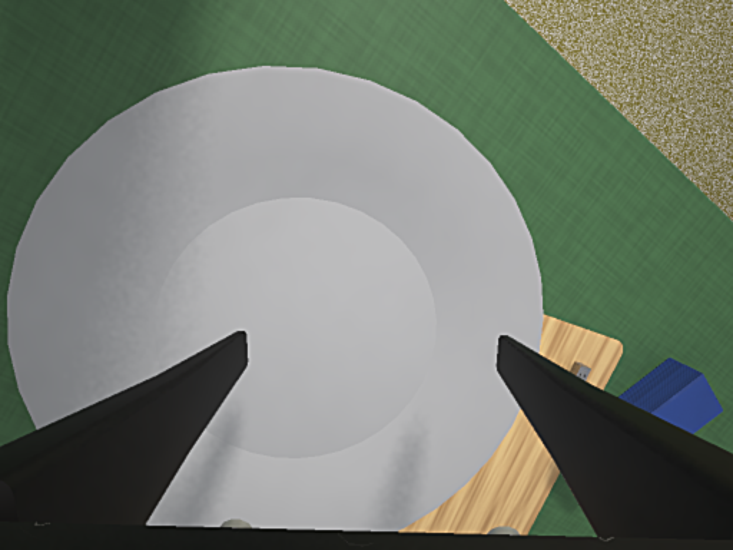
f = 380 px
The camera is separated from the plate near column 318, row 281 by 205 millimetres.
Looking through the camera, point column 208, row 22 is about 174 millimetres away.
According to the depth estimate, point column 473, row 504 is 262 millimetres from the camera.
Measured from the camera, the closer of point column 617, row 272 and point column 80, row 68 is point column 80, row 68.
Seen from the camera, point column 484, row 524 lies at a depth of 267 millimetres.
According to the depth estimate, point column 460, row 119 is 200 millimetres from the camera.
